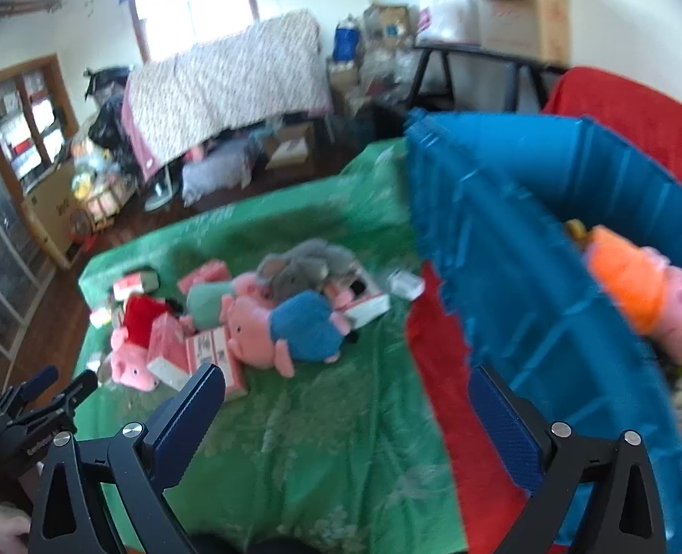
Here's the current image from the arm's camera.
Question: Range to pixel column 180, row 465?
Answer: About 2.7 in

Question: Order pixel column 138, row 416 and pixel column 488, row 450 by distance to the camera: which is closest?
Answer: Pixel column 488, row 450

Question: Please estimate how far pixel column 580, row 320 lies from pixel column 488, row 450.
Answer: About 10.9 in

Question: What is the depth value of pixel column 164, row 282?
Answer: About 28.1 in

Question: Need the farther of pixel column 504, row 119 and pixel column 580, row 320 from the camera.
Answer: Pixel column 504, row 119

